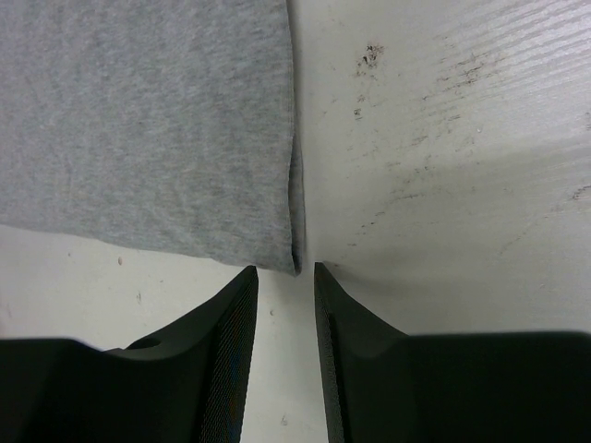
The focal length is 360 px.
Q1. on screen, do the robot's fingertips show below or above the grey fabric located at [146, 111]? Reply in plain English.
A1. The robot's fingertips appear below the grey fabric located at [146, 111] in the frame.

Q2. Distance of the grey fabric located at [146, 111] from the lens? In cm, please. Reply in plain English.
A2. It's about 18.8 cm away.

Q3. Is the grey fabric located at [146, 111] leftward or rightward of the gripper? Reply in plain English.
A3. Left for the grey fabric located at [146, 111].

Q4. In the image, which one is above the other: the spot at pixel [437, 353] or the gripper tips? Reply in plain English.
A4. In the image, the gripper tips are above the spot at pixel [437, 353].

